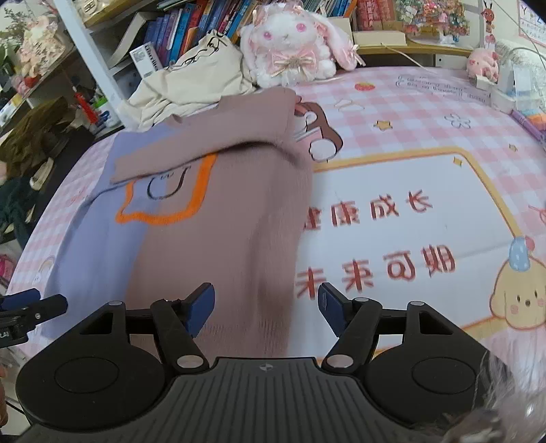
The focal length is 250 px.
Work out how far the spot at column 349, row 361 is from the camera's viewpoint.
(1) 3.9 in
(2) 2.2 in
2

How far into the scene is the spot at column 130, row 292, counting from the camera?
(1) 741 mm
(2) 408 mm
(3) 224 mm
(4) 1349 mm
3

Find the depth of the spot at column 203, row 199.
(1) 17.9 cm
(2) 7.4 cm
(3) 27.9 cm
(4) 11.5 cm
3

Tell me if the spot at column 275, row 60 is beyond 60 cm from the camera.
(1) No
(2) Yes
1

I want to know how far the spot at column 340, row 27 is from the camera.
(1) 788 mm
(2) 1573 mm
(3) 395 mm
3

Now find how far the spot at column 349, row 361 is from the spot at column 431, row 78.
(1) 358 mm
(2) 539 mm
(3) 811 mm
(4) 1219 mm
2

